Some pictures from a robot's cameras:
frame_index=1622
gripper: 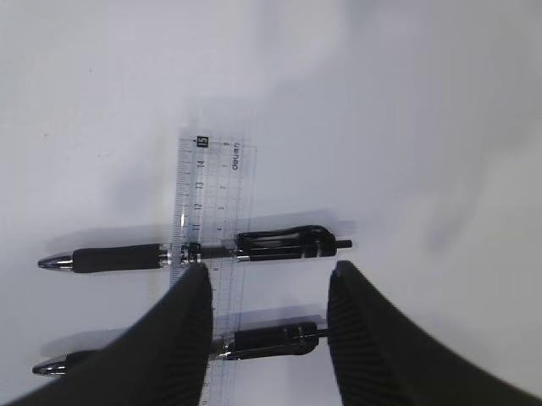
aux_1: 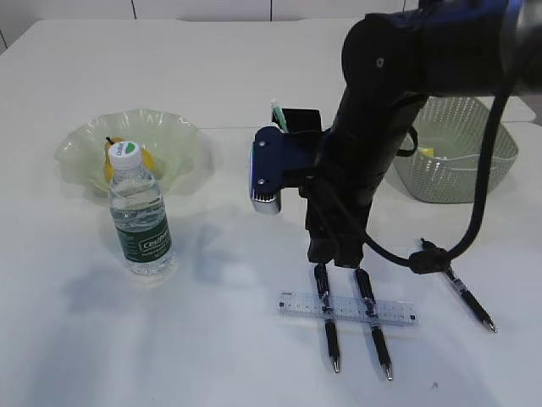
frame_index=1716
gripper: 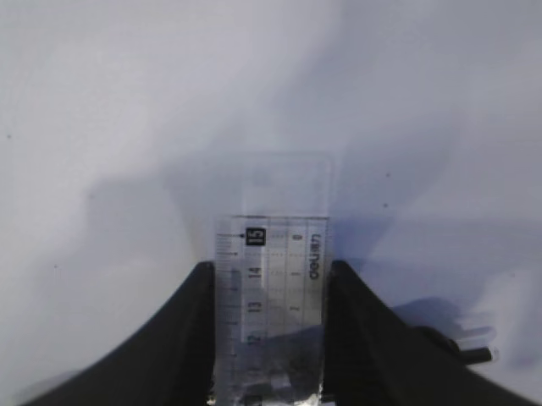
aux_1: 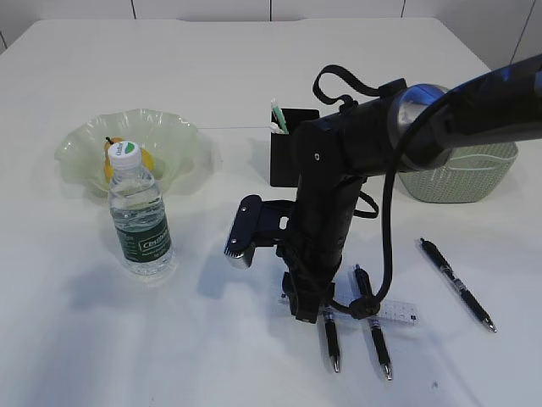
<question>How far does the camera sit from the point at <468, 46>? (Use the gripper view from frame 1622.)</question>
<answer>Its depth is about 21.0 cm.</answer>
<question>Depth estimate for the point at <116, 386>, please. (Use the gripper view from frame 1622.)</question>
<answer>Looks like 6.4 cm.</answer>
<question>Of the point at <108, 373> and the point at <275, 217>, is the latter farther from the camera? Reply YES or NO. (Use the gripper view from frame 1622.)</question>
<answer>YES</answer>
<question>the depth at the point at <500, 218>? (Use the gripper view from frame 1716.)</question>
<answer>The point at <500, 218> sits about 11.8 cm away.</answer>
